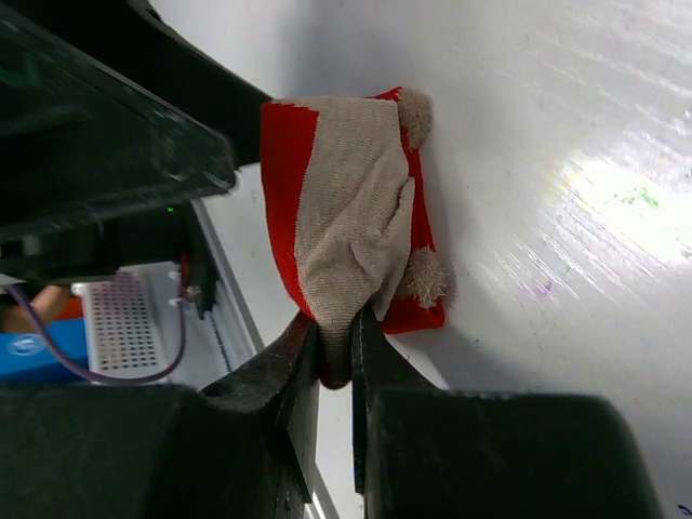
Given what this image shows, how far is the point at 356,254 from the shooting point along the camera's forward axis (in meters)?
0.120

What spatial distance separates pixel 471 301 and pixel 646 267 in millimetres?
49

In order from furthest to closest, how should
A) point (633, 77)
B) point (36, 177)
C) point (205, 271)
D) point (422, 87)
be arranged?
point (205, 271), point (422, 87), point (36, 177), point (633, 77)

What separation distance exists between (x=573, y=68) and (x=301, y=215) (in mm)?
75

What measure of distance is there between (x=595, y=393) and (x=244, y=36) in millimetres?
258

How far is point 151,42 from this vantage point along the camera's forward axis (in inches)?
6.19

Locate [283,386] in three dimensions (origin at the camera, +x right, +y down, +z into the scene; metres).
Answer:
(-0.013, 0.023, 0.075)

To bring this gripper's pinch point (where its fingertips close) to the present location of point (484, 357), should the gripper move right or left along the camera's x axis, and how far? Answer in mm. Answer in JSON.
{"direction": "right", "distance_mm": 44}

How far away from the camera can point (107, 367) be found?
621 mm

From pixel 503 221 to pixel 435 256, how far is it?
28mm

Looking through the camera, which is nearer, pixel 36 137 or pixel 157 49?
pixel 36 137

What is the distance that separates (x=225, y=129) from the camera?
0.165 metres

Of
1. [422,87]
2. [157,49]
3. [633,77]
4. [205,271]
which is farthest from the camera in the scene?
[205,271]

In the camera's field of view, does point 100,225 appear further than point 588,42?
Yes

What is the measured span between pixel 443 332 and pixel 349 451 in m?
0.092

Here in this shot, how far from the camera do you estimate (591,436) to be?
0.031m

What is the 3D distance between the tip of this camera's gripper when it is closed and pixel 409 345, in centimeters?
2.9

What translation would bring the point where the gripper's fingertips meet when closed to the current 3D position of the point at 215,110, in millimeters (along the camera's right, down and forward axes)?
(-48, -75, 14)

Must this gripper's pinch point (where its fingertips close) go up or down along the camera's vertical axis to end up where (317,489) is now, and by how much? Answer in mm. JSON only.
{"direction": "down", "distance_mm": 31}

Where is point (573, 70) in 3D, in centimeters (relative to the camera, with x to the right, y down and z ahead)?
(4.8, -4.1, 9.3)

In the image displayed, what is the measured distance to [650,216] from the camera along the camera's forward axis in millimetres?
84

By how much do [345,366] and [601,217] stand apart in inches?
2.52

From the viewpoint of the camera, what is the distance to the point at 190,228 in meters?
0.402

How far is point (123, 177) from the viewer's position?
0.103 meters

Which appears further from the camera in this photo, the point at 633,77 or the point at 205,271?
the point at 205,271

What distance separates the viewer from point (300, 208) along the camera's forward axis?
0.119 m

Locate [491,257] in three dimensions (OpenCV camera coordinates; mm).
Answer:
(38, 0, 119)
